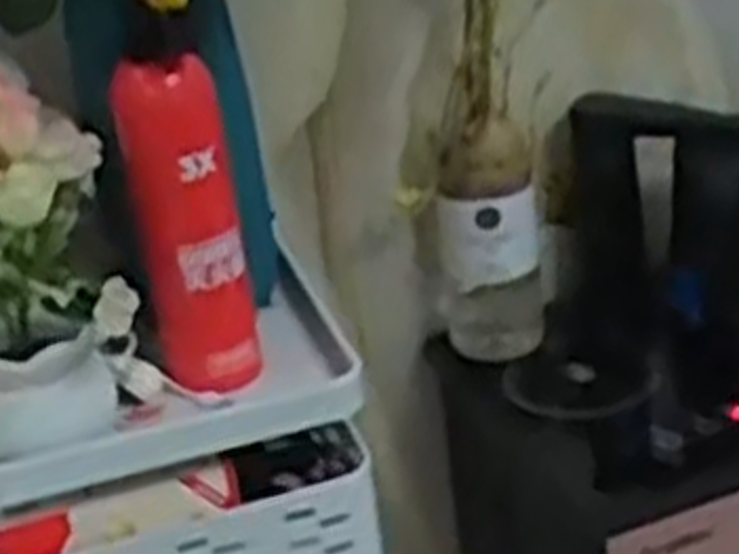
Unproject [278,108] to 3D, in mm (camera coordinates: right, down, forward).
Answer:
(-84, -157, 1507)

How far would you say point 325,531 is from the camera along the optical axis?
1156mm

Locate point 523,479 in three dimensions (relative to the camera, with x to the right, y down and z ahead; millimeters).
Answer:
(144, 189, 1487)

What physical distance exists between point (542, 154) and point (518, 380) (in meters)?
0.223

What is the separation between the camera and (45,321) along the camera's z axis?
3.487 feet

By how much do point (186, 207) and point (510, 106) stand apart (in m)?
0.465

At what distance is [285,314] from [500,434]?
0.297 metres

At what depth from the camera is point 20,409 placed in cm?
105.0

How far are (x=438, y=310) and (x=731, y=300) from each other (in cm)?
27.8

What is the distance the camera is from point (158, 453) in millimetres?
1086

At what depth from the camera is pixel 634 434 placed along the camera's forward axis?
1.575 m

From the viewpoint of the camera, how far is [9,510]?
1081 mm

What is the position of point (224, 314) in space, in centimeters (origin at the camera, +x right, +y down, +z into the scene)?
(-10.2, 2.7, 113.6)

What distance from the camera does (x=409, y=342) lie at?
154.6 centimetres

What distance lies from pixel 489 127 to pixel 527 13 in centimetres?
11.0

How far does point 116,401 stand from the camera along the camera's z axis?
1.149m

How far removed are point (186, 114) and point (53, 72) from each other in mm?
177

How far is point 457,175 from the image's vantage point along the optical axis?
1.419m

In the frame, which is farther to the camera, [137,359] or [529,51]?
[529,51]
